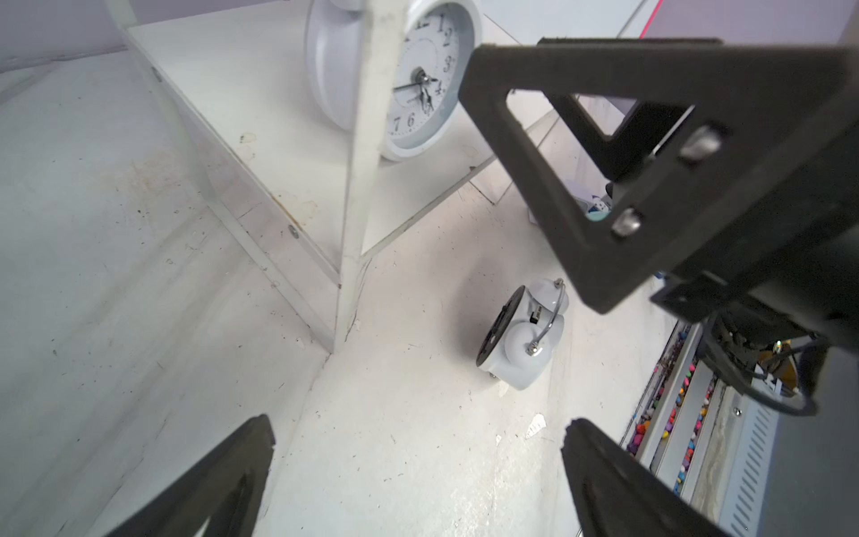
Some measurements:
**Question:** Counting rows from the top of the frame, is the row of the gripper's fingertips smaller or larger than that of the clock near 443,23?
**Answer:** larger

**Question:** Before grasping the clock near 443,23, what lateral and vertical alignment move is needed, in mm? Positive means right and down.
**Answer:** (10, -120)

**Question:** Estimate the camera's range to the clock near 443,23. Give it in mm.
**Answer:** 147

